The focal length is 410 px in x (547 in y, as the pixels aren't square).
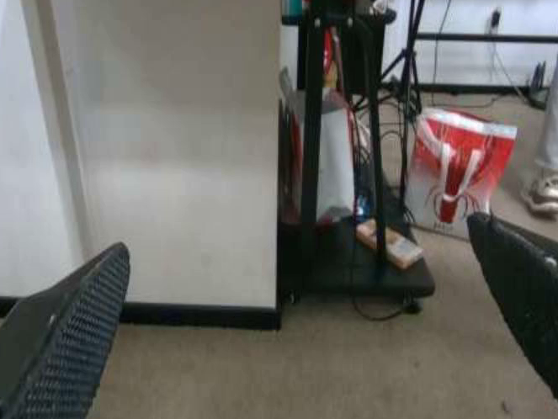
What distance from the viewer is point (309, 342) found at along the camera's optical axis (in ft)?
3.260

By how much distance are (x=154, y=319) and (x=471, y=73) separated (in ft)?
8.473

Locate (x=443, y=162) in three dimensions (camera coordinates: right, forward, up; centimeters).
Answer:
(51.6, 131.3, 10.9)

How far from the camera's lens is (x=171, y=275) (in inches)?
38.42

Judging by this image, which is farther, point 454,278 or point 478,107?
point 478,107

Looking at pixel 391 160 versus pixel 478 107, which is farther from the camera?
pixel 478 107

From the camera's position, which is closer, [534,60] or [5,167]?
[5,167]

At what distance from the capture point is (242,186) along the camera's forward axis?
899 millimetres

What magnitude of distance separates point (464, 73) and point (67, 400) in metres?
3.116

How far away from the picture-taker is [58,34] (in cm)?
78.5

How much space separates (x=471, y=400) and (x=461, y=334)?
0.566ft

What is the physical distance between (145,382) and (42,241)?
0.354 m

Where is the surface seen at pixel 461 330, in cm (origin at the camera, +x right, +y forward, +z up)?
(45.8, 104.8, -22.8)

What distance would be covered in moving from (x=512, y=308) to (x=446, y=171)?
1.303m

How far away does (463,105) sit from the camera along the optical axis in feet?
8.752

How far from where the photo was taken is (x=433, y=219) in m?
1.385

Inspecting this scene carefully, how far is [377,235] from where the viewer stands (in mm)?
1086

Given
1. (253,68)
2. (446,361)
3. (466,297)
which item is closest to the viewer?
(253,68)

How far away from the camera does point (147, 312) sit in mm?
1003

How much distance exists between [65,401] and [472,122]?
140.5cm

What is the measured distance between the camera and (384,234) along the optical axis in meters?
1.081

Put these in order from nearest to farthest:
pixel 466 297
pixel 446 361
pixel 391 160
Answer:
pixel 446 361
pixel 466 297
pixel 391 160

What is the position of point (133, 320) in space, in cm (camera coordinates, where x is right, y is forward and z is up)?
(-36.1, 101.2, -20.8)
